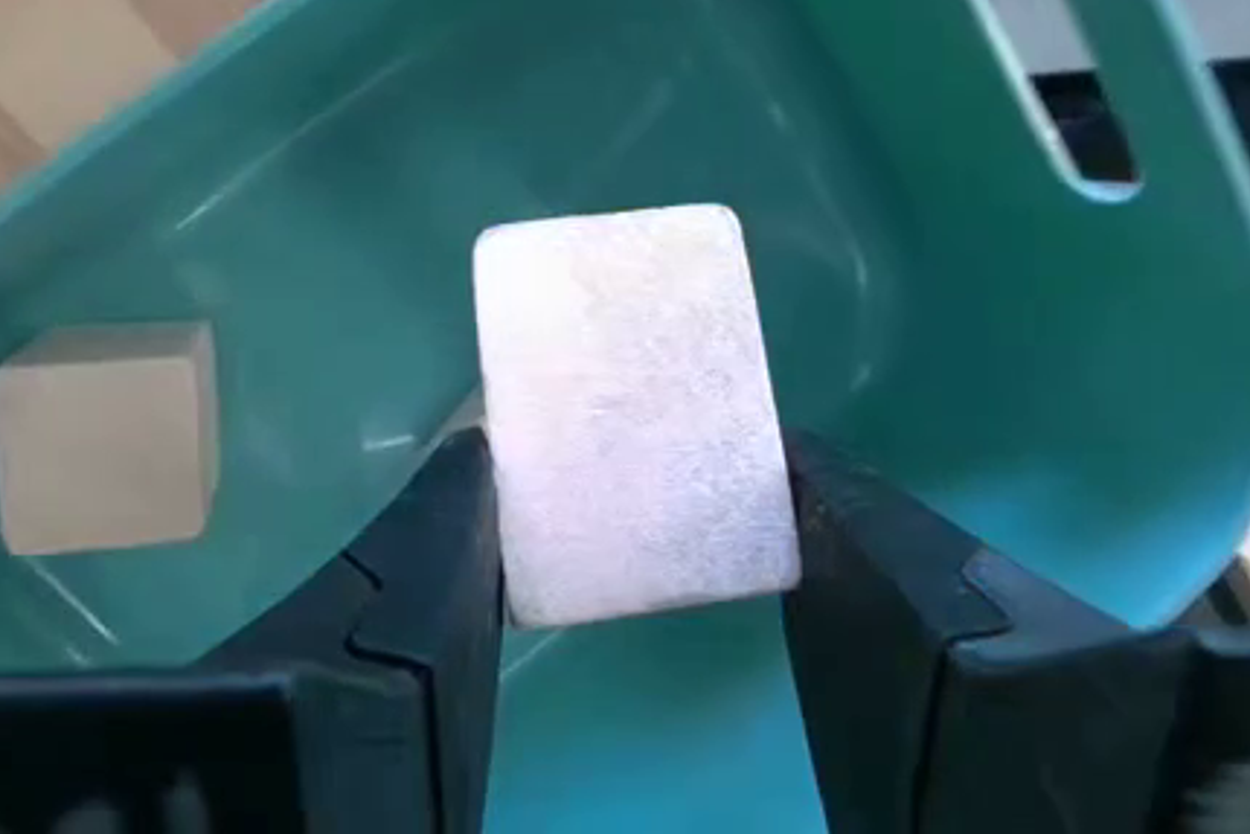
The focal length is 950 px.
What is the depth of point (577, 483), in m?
0.094
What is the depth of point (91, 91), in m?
0.164
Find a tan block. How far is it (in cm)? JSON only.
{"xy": [100, 396], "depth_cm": 14.5}
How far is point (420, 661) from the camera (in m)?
0.063
